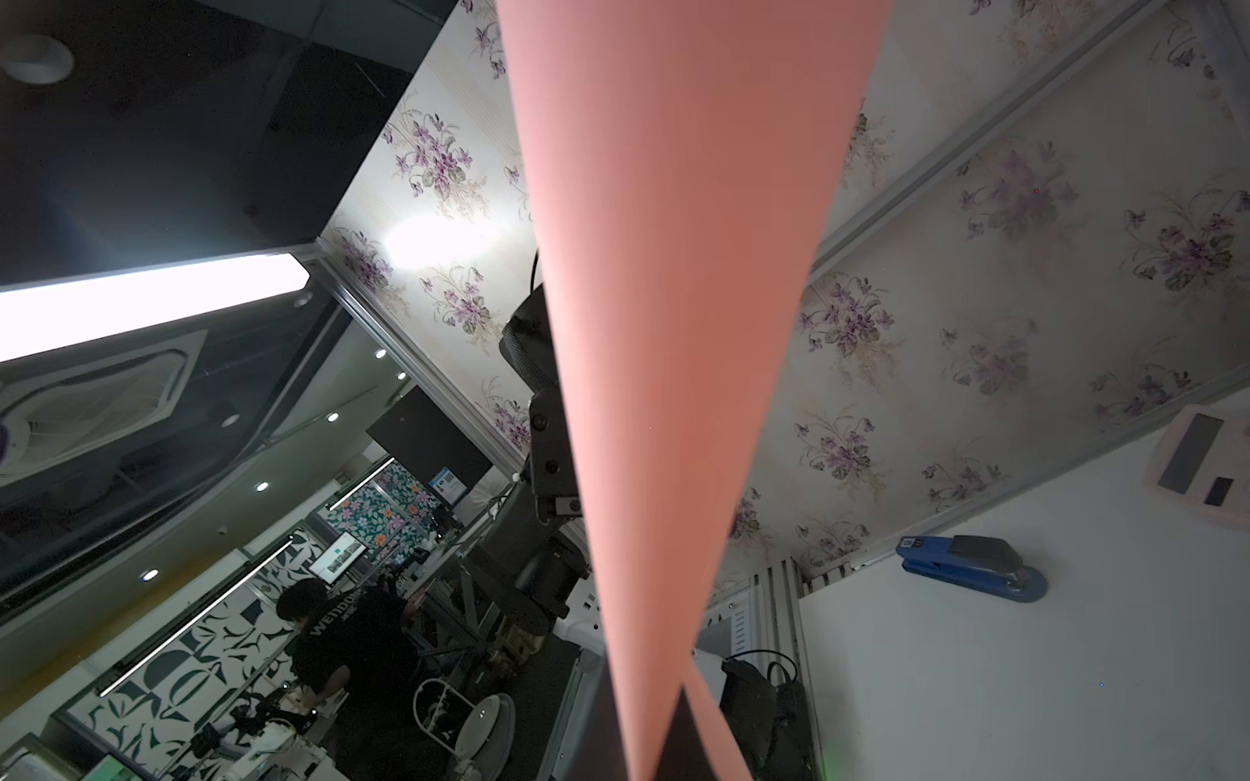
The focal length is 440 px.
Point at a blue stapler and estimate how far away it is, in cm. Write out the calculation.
Position in the image: (974, 563)
Edges: (967, 588), (980, 536)
Apparent size = sqrt((980 - 967)^2 + (588 - 536)^2) = 54 px
Physical size: about 6.5 cm
Distance = focal length * physical size / apparent size = 440 * 6.5 / 54 = 53.0 cm
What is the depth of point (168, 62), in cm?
216.4
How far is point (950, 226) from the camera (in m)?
0.563
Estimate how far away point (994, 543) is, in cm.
49.4
